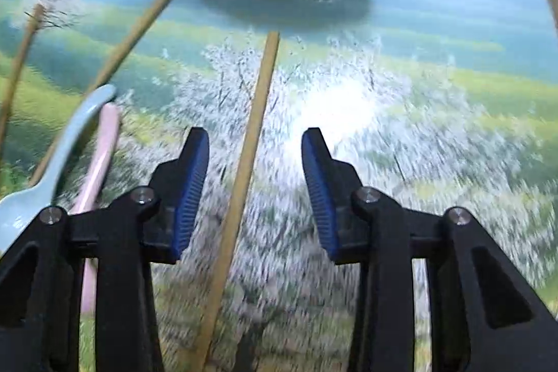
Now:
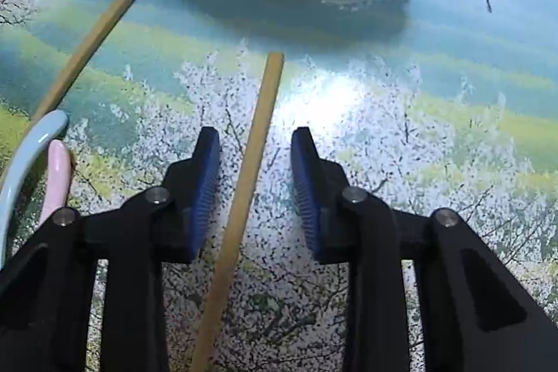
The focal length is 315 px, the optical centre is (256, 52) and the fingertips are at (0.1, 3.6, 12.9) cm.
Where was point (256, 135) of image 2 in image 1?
[261, 89]
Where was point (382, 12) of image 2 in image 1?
[351, 1]
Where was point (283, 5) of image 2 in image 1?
[279, 2]
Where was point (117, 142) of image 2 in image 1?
[157, 103]
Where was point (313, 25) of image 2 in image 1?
[300, 13]
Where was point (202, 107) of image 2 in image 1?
[222, 72]
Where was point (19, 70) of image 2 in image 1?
[70, 60]
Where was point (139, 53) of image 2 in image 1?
[173, 40]
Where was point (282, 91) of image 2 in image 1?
[279, 58]
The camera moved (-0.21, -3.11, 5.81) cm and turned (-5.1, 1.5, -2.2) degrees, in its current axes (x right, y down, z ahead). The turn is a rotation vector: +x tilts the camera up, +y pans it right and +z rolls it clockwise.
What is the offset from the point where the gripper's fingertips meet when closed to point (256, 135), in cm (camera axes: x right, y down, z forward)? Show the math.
Same point in image 1: (261, 89)
Lens distortion: small
Corrected for the turn = (261, 89) rotated by (5.1, -1.5, 2.2) degrees = (252, 61)
Parallax in y = 61 - 135 = -74 px
Pixels from centre = 61 - 52 = 9 px
Depth = (focal length · move down - pixels from centre · move ahead) / parallax = (315 · (-3.11) - 9 · 5.81) / (-74) = (-979.65 - 52.29) / (-74) = -1031.94 / (-74) = 13.9 cm
Right of the camera = (x - centre x) · depth / focal length = (256 - 256) · 13.9 / 315 = 0.0 cm
Down from the camera = (y - centre y) · depth / focal length = (135 - 52) · 13.9 / 315 = 3.7 cm
From the fingertips = (right, down, depth) - fingertips = (0.0, 3.7, 13.9) - (0.1, 3.6, 12.9) = (-0.1, 0.1, 1.0) cm
Would the fingertips close on that exact spot? maybe
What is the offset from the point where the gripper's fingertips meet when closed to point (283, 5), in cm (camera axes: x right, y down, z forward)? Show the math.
Same point in image 1: (279, 2)
Lens distortion: small
Corrected for the turn = (279, 2) rotated by (5.1, -1.5, 2.2) degrees = (274, -26)
Parallax in y = -26 - 5 = -31 px
Pixels from centre = -26 - 52 = -78 px
Depth = (focal length · move down - pixels from centre · move ahead) / parallax = (315 · (-3.11) - (-78) · 5.81) / (-31) = (-979.65 - (-453.18)) / (-31) = -526.47 / (-31) = 17.0 cm
Right of the camera = (x - centre x) · depth / focal length = (283 - 256) · 17.0 / 315 = 1.5 cm
Down from the camera = (y - centre y) · depth / focal length = (5 - 52) · 17.0 / 315 = -2.5 cm
From the fingertips = (right, down, depth) - fingertips = (1.5, -2.5, 17.0) - (0.1, 3.6, 12.9) = (1.4, -6.1, 4.1) cm
Would the fingertips close on that exact spot? no
